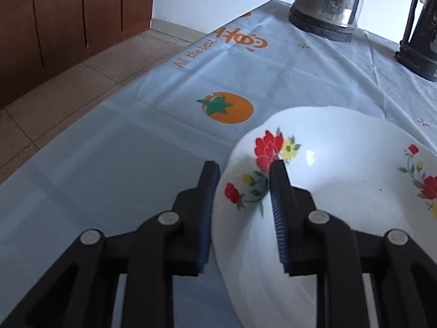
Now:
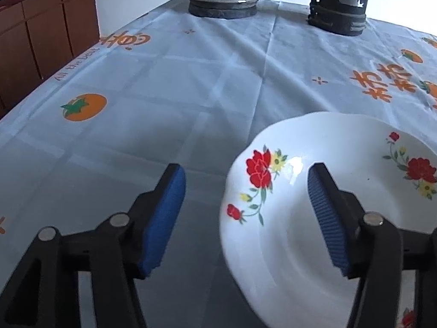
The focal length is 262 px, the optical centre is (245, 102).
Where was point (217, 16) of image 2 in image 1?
[322, 35]
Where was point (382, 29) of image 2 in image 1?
out of view
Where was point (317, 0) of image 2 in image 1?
[408, 41]
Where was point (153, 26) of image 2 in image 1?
[263, 30]
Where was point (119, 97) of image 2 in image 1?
[266, 105]
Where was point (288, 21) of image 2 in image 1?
[381, 55]
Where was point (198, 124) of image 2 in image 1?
hidden
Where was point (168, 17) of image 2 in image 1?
[274, 23]
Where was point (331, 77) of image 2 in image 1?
[430, 121]
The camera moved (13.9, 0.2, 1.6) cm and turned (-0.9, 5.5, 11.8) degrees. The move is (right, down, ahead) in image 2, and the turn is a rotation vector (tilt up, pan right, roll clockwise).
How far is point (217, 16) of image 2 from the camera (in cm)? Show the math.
Match in image 1: (322, 35)
Lens distortion: too large to triangulate
Depth ~ 52.5 cm
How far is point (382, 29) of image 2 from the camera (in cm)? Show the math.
Match in image 1: out of view, so can't triangulate
Depth ~ 60.3 cm
